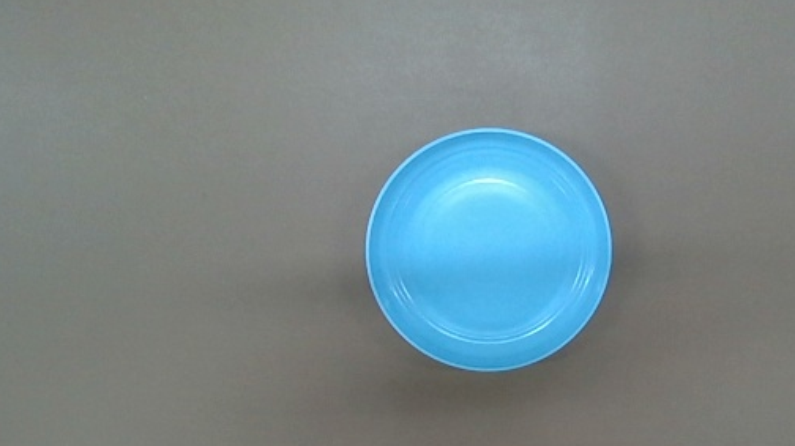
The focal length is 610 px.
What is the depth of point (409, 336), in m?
0.510
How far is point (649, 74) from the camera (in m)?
0.478
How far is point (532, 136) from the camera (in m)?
0.490
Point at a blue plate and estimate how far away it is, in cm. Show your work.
Location: (491, 234)
Edges: (379, 304), (596, 196)
Size in the image = √((596 - 379)² + (304 - 196)²) = 242 px
Real size ≈ 19.6 cm
Depth = focal length · real size / size in the image = 610 · 19.6 / 242 = 49.4 cm
